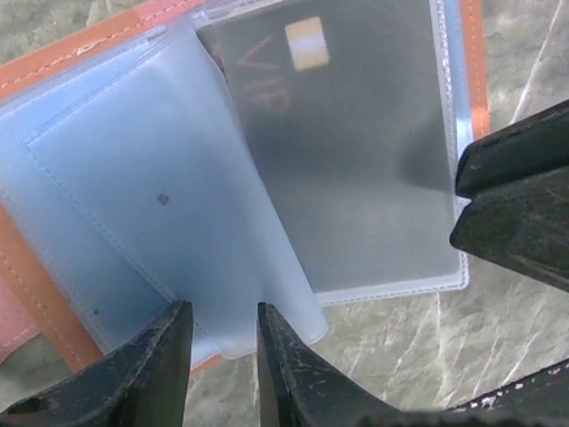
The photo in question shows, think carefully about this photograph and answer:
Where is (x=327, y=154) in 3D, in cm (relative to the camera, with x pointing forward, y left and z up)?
(15.4, -1.2, 1.7)

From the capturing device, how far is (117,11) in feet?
0.400

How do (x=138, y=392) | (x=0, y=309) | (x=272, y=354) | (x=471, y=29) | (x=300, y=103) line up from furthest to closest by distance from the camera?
1. (x=471, y=29)
2. (x=300, y=103)
3. (x=0, y=309)
4. (x=272, y=354)
5. (x=138, y=392)

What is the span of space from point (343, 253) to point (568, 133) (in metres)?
0.071

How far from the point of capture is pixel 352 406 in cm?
7.5

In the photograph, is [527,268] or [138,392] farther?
[527,268]

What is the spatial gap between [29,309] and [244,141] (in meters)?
0.074

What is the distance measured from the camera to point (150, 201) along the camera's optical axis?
0.444 feet

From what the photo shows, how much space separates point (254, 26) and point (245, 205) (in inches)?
1.88

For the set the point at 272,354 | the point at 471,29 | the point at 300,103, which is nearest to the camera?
the point at 272,354

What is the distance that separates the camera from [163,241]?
0.461 feet

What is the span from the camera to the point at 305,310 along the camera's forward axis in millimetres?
166

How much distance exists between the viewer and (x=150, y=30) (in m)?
0.125

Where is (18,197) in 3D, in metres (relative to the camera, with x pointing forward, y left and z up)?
(0.124, 0.067, 0.004)

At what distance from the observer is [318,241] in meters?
0.164

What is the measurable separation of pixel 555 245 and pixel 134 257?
0.102 metres

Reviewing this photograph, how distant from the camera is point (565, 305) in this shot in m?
0.264

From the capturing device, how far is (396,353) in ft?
0.693

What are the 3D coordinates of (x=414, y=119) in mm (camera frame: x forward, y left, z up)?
(160, -39, 28)

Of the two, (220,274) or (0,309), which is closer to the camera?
(0,309)

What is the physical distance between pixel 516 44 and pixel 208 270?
13.5 cm

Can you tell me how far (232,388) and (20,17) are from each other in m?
0.128

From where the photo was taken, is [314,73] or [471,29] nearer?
[314,73]
